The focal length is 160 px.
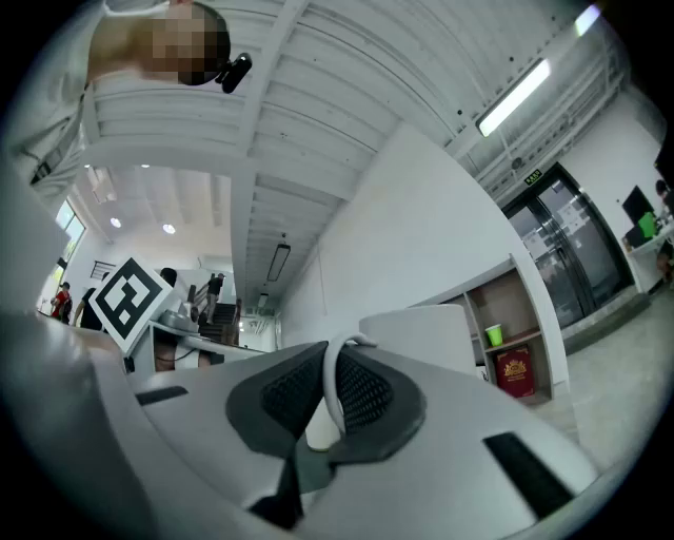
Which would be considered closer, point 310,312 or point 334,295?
point 334,295

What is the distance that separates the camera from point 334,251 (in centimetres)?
209.3

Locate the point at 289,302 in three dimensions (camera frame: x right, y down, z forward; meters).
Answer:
(-1.174, 0.879, 3.795)

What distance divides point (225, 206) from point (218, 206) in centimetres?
13.4

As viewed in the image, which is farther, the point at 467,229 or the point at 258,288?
the point at 258,288

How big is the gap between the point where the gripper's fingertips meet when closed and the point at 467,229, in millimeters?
974

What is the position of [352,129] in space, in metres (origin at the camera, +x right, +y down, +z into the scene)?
(0.159, -1.385, 1.306)

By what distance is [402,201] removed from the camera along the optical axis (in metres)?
1.157

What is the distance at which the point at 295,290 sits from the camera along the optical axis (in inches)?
135.83

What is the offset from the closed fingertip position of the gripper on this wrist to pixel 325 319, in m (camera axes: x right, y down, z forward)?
(-0.132, 0.637, 1.926)

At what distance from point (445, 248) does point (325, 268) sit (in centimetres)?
162.7

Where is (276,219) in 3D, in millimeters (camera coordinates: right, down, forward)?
(-889, -692, 2224)

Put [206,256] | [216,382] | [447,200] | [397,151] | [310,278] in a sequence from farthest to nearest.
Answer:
[206,256] > [310,278] > [397,151] > [447,200] > [216,382]

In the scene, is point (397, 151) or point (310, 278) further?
point (310, 278)

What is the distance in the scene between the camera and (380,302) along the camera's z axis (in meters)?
1.237

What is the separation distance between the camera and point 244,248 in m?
2.480

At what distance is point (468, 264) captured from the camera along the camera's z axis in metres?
0.696

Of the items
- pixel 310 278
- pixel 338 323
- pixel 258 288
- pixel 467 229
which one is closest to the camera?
pixel 467 229

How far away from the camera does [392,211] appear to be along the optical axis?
125.1 centimetres

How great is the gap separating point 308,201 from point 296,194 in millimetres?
191

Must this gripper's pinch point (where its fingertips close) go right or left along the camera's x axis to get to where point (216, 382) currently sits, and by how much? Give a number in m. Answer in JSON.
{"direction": "left", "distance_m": 0.044}

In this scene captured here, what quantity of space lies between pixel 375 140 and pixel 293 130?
0.860 m

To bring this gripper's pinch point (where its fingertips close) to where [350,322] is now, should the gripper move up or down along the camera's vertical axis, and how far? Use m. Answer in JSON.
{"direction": "down", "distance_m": 0.511}

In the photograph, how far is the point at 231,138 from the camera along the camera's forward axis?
107.6cm

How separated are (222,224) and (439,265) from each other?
3270 mm

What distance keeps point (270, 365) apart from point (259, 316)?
580.2cm

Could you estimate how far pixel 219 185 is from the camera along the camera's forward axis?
6.165 ft
